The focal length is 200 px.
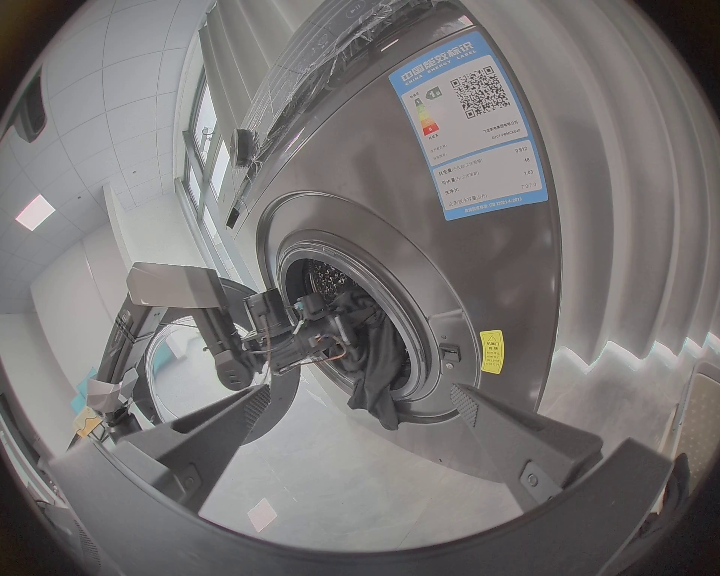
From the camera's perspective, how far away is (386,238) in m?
0.17

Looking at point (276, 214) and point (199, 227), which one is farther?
point (199, 227)

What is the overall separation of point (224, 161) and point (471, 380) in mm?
2549

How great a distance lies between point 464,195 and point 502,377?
0.17 meters

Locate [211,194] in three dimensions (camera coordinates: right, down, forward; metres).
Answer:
(-1.987, -1.249, 2.048)

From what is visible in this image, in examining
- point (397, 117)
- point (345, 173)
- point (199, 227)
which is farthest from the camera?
point (199, 227)

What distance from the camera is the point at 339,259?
8.78 inches

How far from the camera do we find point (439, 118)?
89 millimetres

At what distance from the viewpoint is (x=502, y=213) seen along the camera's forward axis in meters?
0.10

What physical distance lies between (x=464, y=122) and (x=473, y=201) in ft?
0.16

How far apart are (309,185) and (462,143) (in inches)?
5.84

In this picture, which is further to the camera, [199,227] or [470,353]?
[199,227]

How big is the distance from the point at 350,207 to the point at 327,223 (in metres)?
0.05

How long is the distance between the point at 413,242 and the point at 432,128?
8.3 centimetres

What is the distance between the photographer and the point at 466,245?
4.84 inches

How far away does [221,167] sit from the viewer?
1661mm

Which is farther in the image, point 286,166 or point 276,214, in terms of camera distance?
point 276,214

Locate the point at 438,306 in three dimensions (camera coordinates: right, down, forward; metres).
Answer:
(0.071, 0.017, 0.171)

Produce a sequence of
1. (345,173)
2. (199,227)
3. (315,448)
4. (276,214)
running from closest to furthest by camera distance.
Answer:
1. (345,173)
2. (276,214)
3. (315,448)
4. (199,227)

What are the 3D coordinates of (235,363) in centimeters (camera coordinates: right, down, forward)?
(-17.5, 10.6, 23.4)

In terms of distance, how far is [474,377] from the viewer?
17.8 cm

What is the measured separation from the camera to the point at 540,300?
10.4 cm

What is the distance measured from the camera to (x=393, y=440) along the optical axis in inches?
19.11
